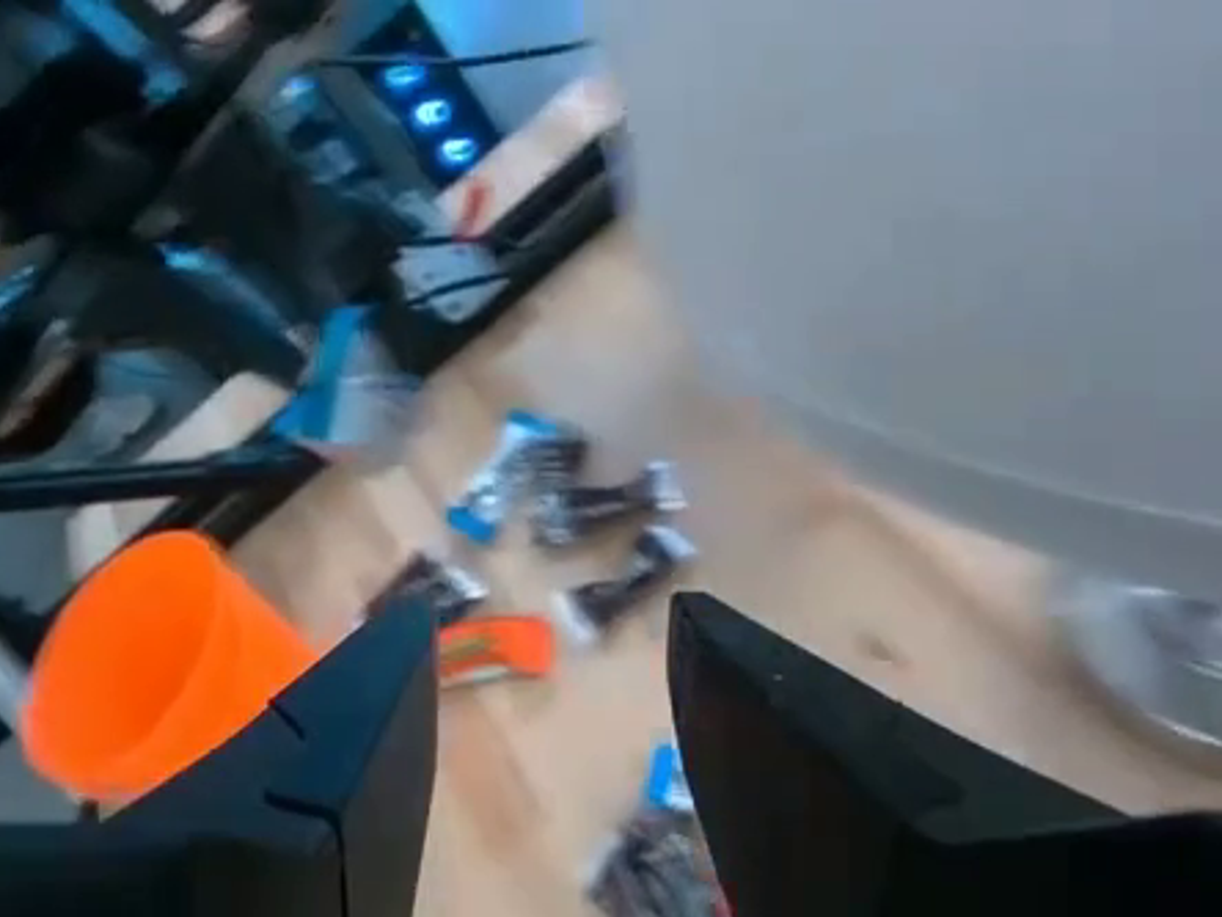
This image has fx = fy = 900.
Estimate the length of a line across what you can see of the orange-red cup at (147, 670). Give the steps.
Real size ≈ 14.7 cm
Edge pixels: (39, 772), (244, 580)
Size in the image = √((244 - 39)² + (772 - 580)²) = 281 px
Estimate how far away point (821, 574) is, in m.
0.434
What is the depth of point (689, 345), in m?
0.553
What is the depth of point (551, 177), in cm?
69.6
